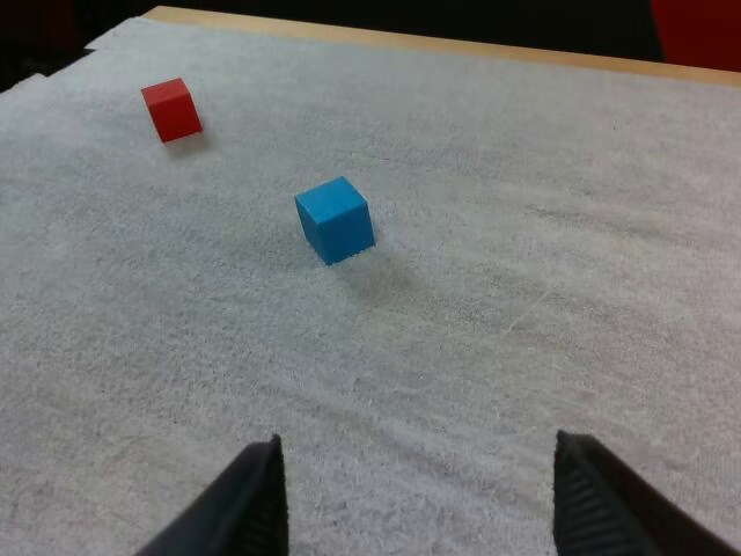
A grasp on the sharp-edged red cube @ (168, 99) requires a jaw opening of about four centimetres.
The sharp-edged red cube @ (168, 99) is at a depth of sixty-five centimetres.
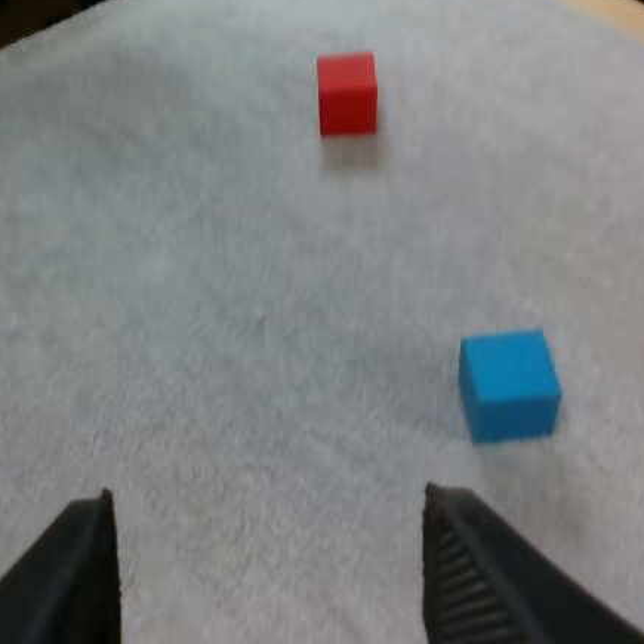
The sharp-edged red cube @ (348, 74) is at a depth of sixty-two centimetres.
